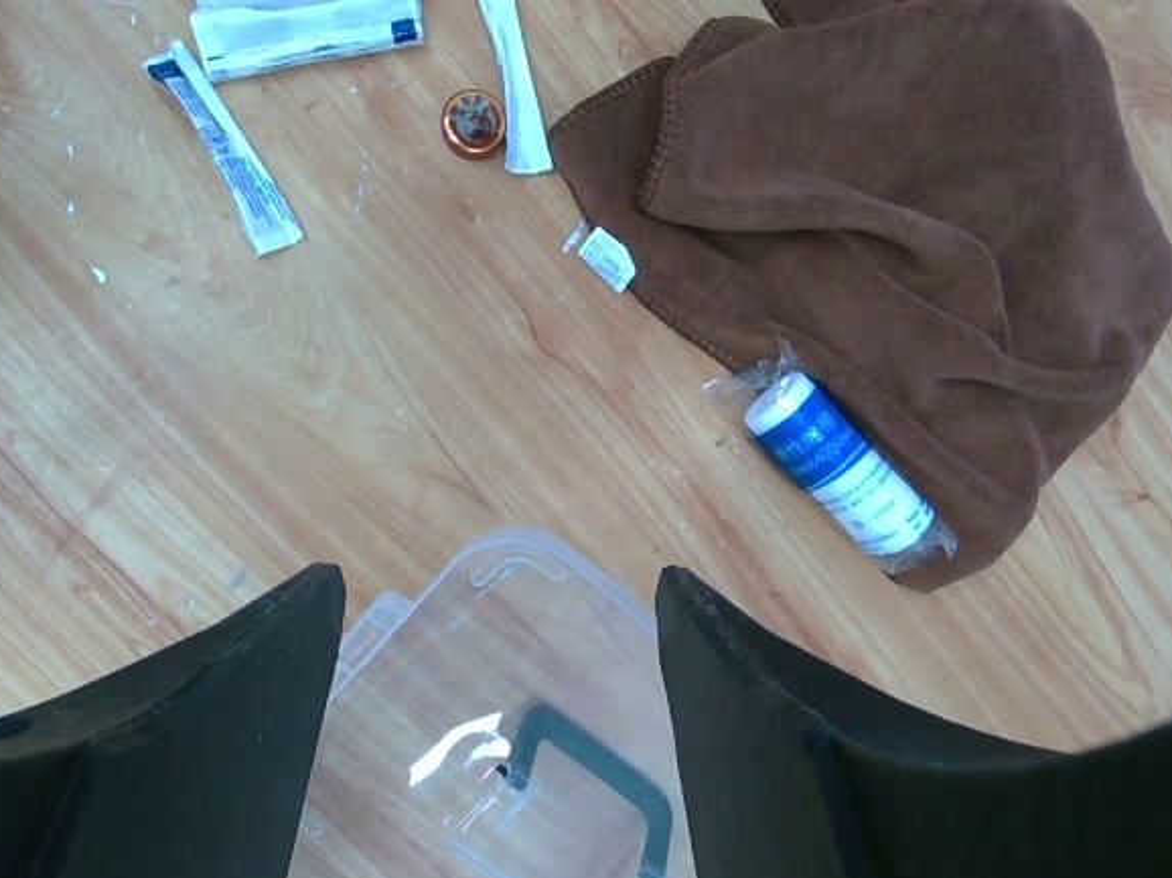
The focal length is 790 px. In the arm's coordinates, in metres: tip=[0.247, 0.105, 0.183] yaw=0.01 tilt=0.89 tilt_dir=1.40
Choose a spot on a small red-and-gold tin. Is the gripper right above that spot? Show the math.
Small red-and-gold tin: pixel (471, 112)
Going straight down, the gripper lands at: (424, 531)
Offset right in the picture ≈ 0.018 m
Offset up in the picture ≈ 0.166 m
Picture right, in the arm's axes = (cos(yaw), sin(yaw)) = (cos(0.01), sin(0.01)) = (1.000, 0.010)
Picture up, in the arm's axes = (-sin(yaw), cos(yaw)) = (-0.010, 1.000)
Move = offset right × picture right + offset up × picture up = 0.018 × (1.000, 0.010) + 0.166 × (-0.010, 1.000) = (0.016, 0.166) m
Target = tip + move = (0.247, 0.105) + (0.016, 0.166) = (0.263, 0.271) m
Length of the move = √(0.016² + 0.166²) = 0.167 m
Lined up (within 0.02 m)? 0.167 ≥ 0.02, so no
